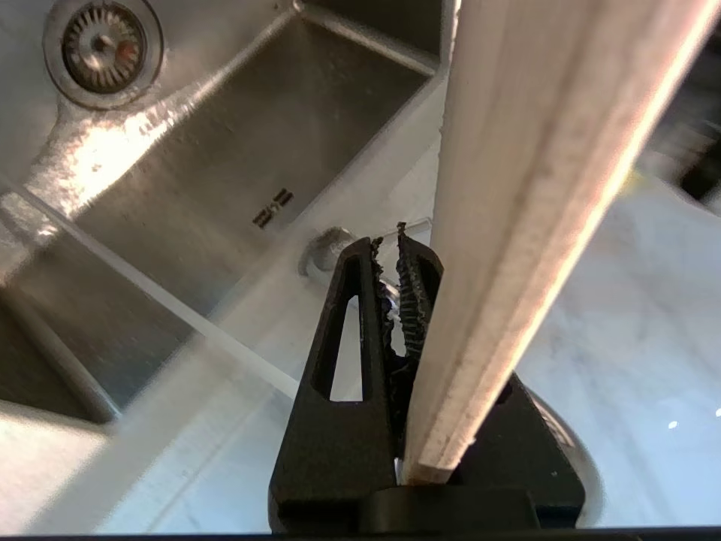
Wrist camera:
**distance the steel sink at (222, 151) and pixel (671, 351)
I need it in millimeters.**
Just about 547 mm.

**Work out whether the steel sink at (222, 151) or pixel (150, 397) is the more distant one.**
The steel sink at (222, 151) is further.

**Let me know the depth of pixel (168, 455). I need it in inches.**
19.2 in, roughly.

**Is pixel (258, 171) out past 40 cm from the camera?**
Yes

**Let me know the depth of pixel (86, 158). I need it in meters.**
I'd say 0.470 m.

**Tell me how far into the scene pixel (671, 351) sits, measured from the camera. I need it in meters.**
That's 0.545 m.

